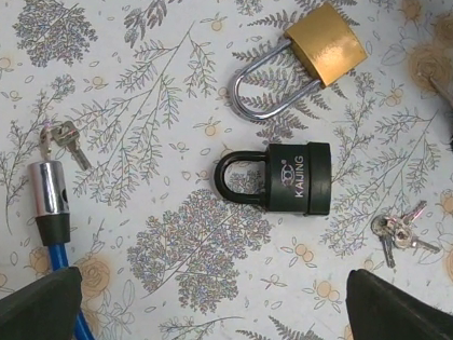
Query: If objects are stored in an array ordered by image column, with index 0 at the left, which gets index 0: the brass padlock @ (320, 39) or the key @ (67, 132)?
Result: the key
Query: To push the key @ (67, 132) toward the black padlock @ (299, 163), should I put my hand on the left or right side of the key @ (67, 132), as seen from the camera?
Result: left
